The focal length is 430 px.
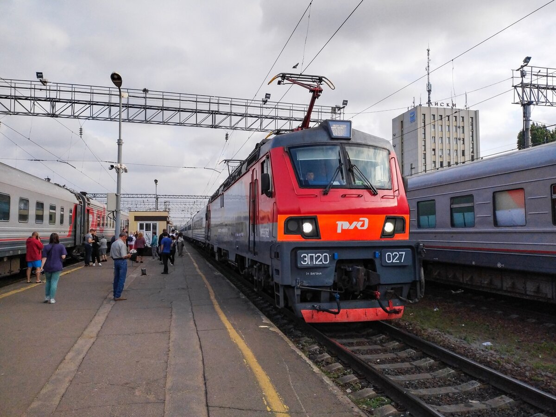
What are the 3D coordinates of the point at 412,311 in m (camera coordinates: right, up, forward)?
(2.80, -2.14, 8.86)

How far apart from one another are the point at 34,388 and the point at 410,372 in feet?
13.8

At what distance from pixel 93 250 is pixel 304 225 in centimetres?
1510

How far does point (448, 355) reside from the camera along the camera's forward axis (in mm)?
5367

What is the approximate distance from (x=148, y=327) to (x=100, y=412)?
10.8 feet

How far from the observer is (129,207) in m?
66.6

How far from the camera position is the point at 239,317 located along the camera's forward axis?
7980 mm

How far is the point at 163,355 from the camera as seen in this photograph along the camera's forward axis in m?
5.53

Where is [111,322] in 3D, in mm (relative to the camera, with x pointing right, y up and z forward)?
(-2903, -1983, 7422)

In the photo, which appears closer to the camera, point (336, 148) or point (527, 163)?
point (336, 148)

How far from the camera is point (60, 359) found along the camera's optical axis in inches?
209

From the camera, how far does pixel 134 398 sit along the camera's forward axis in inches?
164

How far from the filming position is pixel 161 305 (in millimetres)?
9109

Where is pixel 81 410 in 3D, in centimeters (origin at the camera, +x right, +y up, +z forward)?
(-178, -183, 386)

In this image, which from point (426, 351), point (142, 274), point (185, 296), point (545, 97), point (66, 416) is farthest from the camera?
point (545, 97)

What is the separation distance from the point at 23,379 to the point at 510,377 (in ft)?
17.8

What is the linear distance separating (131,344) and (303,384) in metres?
2.76

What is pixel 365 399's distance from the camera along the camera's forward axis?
14.1ft

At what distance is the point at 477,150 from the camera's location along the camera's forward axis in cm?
7881

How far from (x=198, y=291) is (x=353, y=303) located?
5.74 m

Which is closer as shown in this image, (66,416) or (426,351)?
(66,416)

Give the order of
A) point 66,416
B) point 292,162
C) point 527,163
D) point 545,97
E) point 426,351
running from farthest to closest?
point 545,97
point 527,163
point 292,162
point 426,351
point 66,416

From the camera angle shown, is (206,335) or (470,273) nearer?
(206,335)
